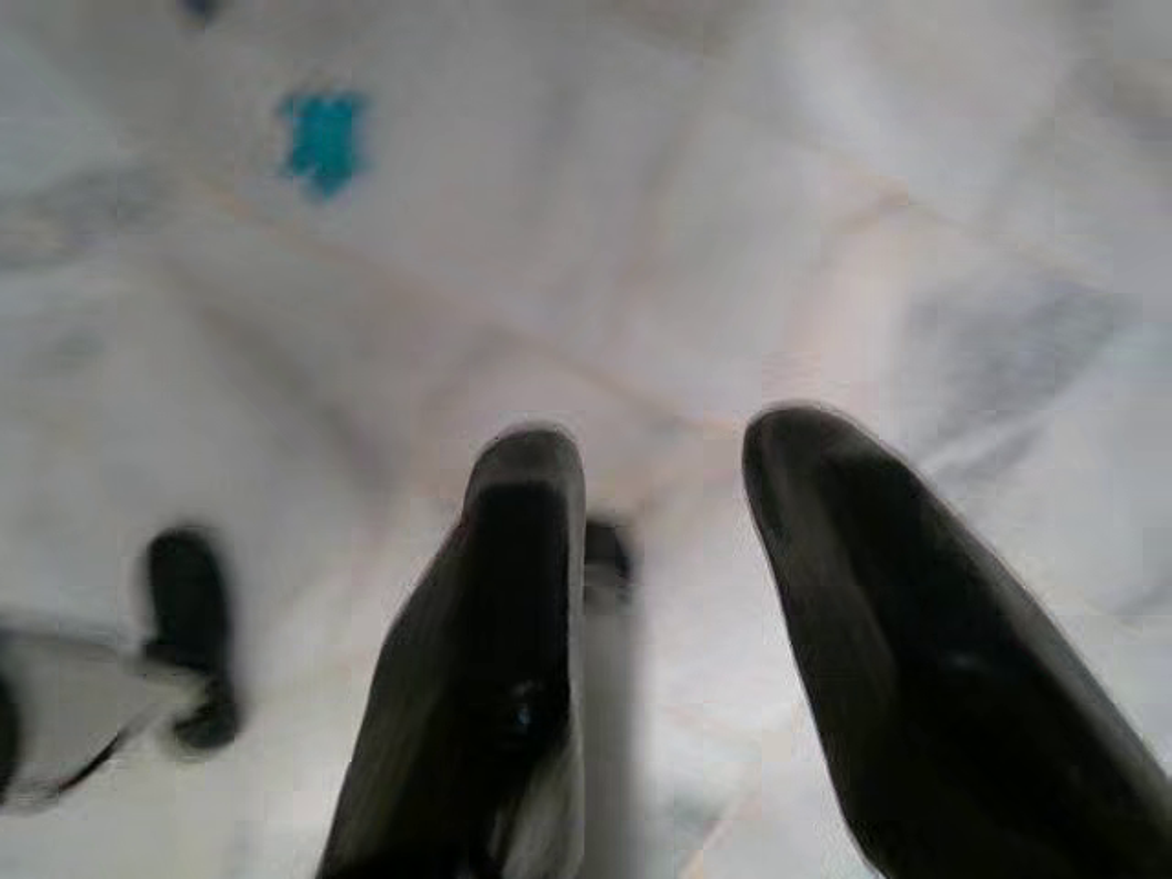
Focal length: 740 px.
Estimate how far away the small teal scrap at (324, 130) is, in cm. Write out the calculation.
Actual span ~ 9.2 cm
Edge pixels: (324, 92), (324, 198)
Apparent span = 198 - 92 = 106 px
Depth = focal length * actual span / apparent span = 740 * 9.2 / 106 = 64.2 cm
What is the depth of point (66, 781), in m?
0.43
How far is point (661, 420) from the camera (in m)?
0.64
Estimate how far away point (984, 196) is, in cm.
63.9
